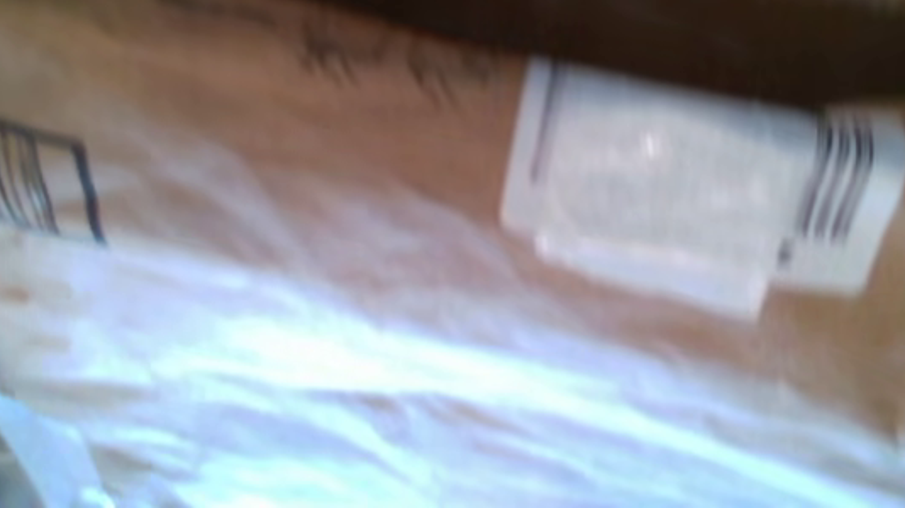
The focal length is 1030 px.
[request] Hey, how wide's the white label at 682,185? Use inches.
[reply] Maybe 1.7 in.
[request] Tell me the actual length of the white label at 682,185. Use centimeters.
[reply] About 7.5 cm, I think.
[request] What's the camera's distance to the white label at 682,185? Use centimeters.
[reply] The camera is 20.8 cm from the white label at 682,185.
